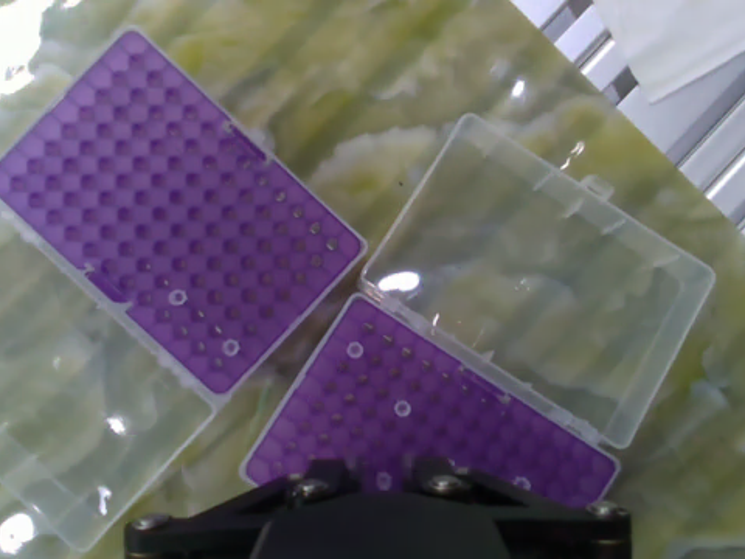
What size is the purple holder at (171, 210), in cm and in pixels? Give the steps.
True span ≈ 12.1 cm
Edges: (56, 104), (295, 326)
Apparent span = √((295 - 56)² + (326 - 104)²) = 326 px
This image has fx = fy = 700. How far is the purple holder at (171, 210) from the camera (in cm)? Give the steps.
Depth = focal length × true span / apparent span = 700 × 12.1 / 326 = 26.0 cm
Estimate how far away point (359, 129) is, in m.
0.310
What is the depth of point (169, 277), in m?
0.263
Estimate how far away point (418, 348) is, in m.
0.264
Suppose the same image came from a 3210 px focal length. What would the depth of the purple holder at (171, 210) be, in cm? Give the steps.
Depth = focal length × true span / apparent span = 3210 × 12.1 / 326 = 119.1 cm
